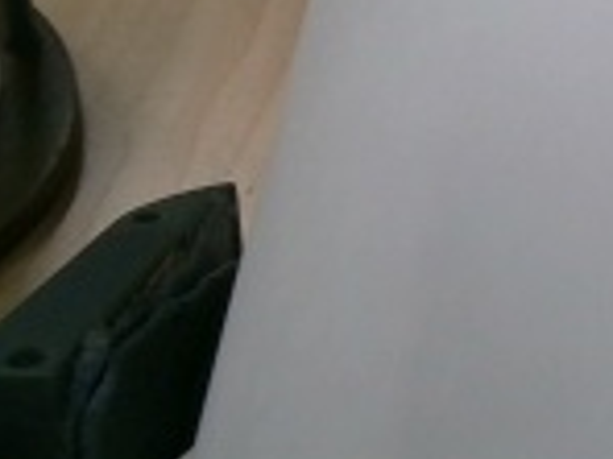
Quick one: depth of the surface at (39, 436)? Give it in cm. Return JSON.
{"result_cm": 7.2}
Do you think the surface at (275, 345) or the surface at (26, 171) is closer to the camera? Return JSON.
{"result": "surface at (275, 345)"}
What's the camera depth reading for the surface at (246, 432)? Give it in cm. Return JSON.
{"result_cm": 7.1}
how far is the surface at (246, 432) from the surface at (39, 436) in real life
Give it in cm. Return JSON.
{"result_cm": 1.5}
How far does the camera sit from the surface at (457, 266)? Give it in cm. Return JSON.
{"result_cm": 6.0}
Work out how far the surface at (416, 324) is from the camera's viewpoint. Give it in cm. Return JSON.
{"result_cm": 6.2}
